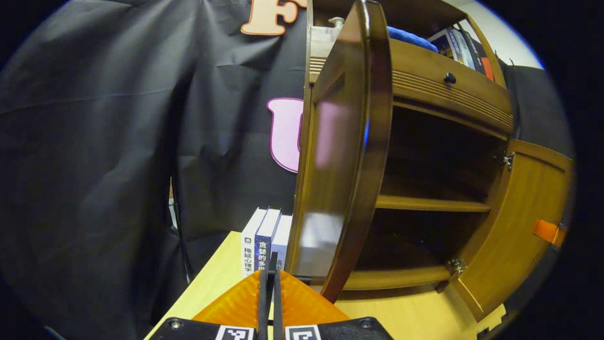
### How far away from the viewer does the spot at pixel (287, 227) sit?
About 46.1 cm

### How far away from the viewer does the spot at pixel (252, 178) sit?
About 71.4 cm

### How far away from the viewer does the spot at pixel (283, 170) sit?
About 71.0 cm

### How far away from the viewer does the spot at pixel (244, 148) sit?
About 68.7 cm

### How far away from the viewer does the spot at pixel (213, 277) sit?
About 47.0 cm

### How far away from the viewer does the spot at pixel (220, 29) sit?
About 56.0 cm

